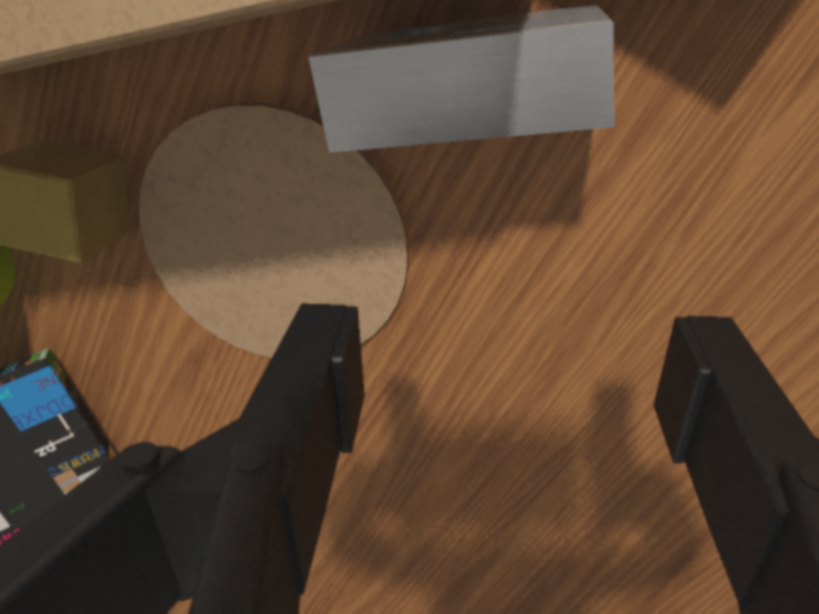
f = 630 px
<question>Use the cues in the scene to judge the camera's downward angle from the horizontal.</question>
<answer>58°</answer>
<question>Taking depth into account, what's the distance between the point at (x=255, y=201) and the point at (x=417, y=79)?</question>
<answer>3.7 inches</answer>
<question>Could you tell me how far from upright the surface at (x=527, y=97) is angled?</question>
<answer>90°</answer>
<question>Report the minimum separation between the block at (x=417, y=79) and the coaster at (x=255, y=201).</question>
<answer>0.6 inches</answer>
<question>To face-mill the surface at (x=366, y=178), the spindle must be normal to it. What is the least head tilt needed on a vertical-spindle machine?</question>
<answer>0°</answer>
